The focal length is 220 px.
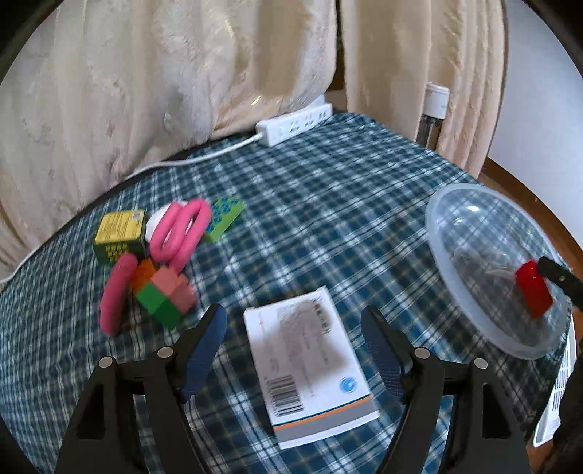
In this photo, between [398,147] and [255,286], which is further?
[398,147]

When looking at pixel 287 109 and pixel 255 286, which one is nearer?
pixel 255 286

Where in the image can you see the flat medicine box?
[310, 372]

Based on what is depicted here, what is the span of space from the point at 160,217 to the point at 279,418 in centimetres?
24.2

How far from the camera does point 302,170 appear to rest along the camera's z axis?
30.1 cm

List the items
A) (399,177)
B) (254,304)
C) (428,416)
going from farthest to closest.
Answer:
(399,177), (254,304), (428,416)

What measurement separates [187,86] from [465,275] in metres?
0.44

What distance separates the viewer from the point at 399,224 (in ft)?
0.74

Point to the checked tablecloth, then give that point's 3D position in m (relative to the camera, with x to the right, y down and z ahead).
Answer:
(328, 204), at (0.040, -0.049, 0.249)

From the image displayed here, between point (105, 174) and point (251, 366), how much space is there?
0.45m

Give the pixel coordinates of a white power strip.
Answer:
(295, 124)

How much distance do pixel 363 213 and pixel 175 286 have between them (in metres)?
0.20

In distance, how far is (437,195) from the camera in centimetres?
20.6

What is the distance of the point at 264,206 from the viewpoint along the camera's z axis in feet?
0.85

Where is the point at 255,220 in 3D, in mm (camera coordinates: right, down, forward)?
(-41, -31, 246)

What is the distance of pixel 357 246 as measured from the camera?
0.21 metres

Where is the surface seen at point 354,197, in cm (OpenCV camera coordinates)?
(7.3, -5.9, 25.4)

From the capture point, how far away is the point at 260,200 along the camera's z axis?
26.7cm

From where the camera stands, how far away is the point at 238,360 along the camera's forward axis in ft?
0.49

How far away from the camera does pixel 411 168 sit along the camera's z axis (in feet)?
0.95
